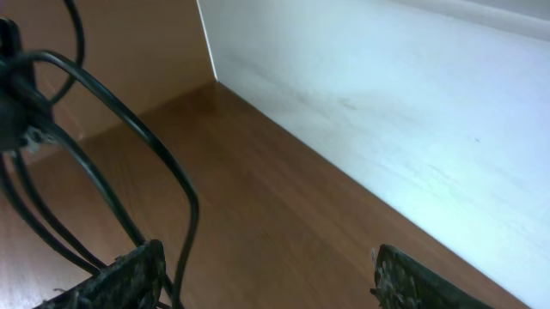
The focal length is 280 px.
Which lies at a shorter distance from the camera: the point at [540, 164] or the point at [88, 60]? Pretty sure it's the point at [540, 164].
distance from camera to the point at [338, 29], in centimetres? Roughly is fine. Estimated at 44 centimetres.
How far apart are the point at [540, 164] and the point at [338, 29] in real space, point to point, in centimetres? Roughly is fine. It's about 32 centimetres.
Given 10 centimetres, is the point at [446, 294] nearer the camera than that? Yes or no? yes
